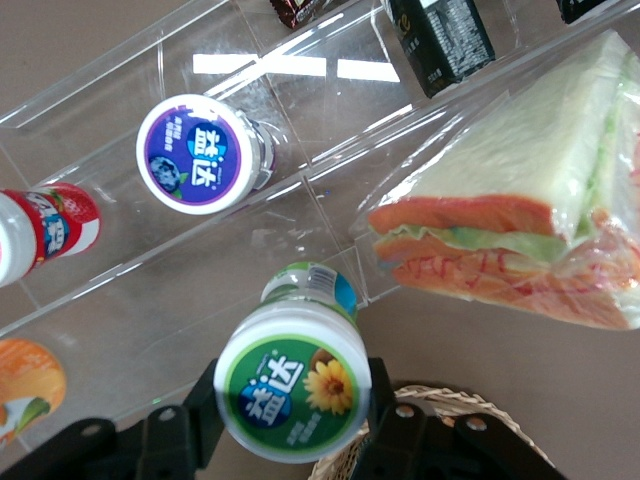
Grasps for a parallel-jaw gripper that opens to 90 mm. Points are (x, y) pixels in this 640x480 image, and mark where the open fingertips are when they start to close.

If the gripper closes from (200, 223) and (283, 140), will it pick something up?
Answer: Yes

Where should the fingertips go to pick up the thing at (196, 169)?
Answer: [[214, 226], [215, 81]]

